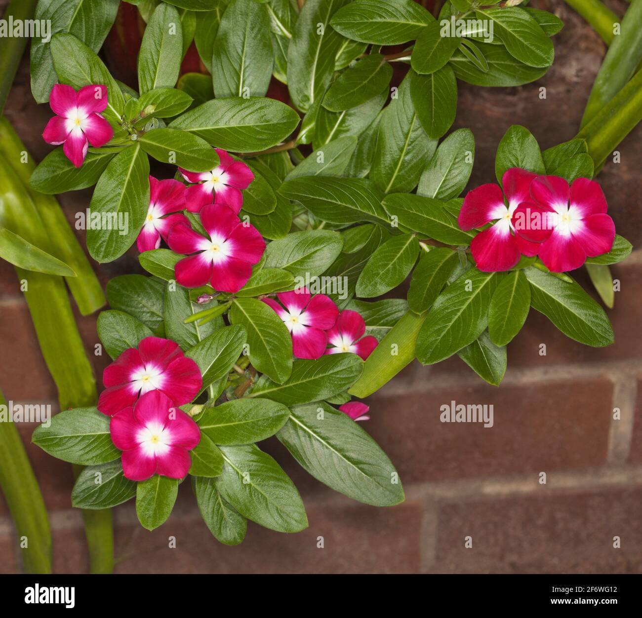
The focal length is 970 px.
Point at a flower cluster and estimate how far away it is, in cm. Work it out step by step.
Position in the image: (537, 221)
Endpoints: (458, 221), (612, 221)
Apparent size = 612 − 458 = 154 px
True size ≈ 7.1 cm
Depth = focal length × true size ÷ apparent size = 970 × 7.1 ÷ 154 = 44.7 cm
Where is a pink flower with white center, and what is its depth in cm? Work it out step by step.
Position in the image: (149, 375)
Endpoints: (100, 393), (198, 365)
Apparent size = √((198 − 100)² + (393 − 365)²) = 102 px
True size ≈ 4.8 cm
Depth = focal length × true size ÷ apparent size = 970 × 4.8 ÷ 102 = 45.6 cm
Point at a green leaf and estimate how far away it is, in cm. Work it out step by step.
Position in the image: (240, 122)
Endpoints: (169, 125), (298, 122)
Apparent size = √((298 − 169)² + (125 − 122)²) = 129 px
True size ≈ 6.0 cm
Depth = focal length × true size ÷ apparent size = 970 × 6.0 ÷ 129 = 45.1 cm
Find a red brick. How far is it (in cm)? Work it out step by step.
Position in the image: (502, 444)
Endpoints: (374, 437), (609, 421)
Apparent size = √((609 − 374)² + (437 − 421)²) = 236 px
True size ≈ 13.8 cm
Depth = focal length × true size ÷ apparent size = 970 × 13.8 ÷ 236 = 56.7 cm
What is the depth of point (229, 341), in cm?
45.9
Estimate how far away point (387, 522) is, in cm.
58.3
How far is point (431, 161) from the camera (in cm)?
47.7
